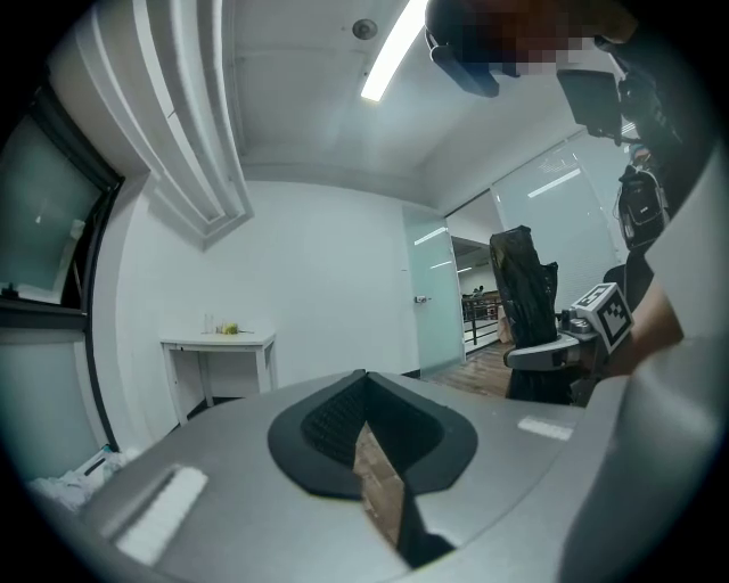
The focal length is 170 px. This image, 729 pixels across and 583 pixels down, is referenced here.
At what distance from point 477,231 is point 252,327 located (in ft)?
13.952

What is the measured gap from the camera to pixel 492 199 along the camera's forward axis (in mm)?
2102

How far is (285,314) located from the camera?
1.652 metres

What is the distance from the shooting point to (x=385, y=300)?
205.9cm

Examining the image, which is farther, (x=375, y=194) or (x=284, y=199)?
(x=375, y=194)

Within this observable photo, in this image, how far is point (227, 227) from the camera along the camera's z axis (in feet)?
5.093

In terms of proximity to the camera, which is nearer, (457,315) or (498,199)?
(498,199)

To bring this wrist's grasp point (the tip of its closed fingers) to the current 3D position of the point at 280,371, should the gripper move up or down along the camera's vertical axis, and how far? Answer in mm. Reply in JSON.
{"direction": "down", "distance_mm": 794}

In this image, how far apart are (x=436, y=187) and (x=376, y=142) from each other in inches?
48.12

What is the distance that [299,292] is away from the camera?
1.731 meters

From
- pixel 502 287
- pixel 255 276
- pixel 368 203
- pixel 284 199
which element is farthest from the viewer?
pixel 368 203

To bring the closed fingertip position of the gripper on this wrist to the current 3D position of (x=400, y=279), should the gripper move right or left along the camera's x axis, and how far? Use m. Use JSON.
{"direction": "right", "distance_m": 0.478}

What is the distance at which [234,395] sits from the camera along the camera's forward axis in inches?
52.87

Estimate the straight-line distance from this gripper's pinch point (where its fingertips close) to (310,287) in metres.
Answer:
1.760

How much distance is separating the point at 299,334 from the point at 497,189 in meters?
2.951

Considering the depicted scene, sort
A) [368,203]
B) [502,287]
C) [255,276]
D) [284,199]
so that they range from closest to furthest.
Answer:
[502,287], [255,276], [284,199], [368,203]

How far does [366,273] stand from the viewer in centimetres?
202.0

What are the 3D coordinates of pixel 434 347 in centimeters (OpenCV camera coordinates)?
(99.5, 82.1, 220.3)

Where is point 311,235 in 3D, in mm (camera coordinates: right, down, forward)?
(-575, -606, 1857)

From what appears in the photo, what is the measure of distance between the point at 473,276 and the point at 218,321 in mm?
4774

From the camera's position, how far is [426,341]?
2.174m

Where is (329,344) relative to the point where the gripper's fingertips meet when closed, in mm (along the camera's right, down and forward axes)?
(-356, 544, 1657)

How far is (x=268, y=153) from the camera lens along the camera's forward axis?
1897 millimetres

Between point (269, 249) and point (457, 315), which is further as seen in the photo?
point (457, 315)

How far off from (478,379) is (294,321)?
2183 millimetres

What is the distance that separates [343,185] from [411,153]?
1.273m

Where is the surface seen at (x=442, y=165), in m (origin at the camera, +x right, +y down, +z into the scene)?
(1.302, -2.004, 2.299)
